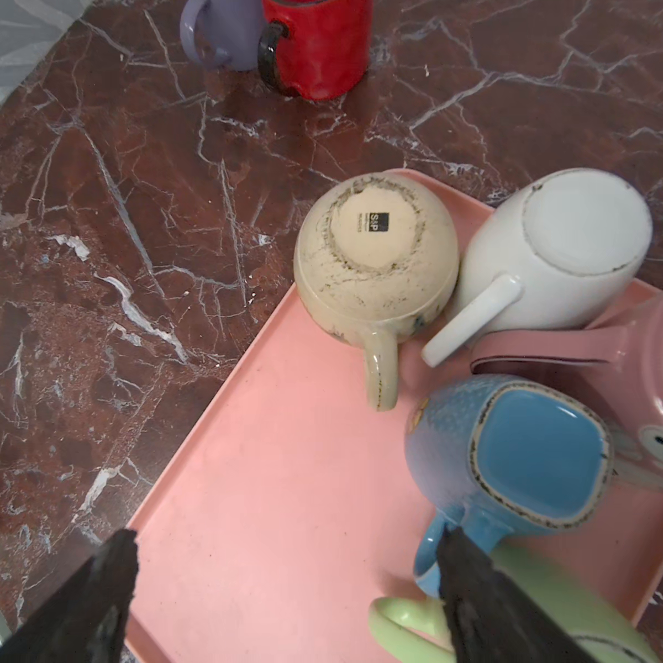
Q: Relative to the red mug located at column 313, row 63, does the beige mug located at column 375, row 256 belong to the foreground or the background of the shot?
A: The foreground.
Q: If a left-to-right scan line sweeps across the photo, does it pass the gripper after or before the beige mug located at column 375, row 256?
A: Before.
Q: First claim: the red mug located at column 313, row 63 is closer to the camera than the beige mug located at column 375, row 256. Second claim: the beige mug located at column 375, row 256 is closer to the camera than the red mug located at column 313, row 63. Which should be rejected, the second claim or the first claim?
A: The first claim.
